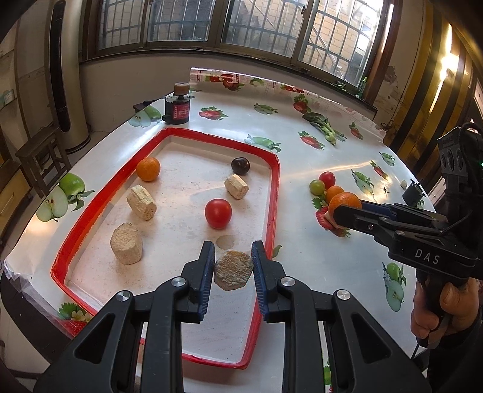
Prompt: Would the red tomato at 217,209 go between two walls 0.6 inches apart?
Response: No.

Prompt: Please report the distance between the lens and the orange at 148,168. [inches] Round it. Leave out the unit.
Response: 9

Prompt: Which one is more in the foreground, the hexagonal cork chunk at 234,267 or the red label?
Response: hexagonal cork chunk

Prompt: Ignore everything else; how wide is the hexagonal cork chunk at 234,267, in inches? Round it. Leave out the unit.
Response: 1

Prompt: how far between the red tomato at 217,209 and the hexagonal cork chunk at 234,267
[inches] Round it. Leave out the unit.
Response: 4

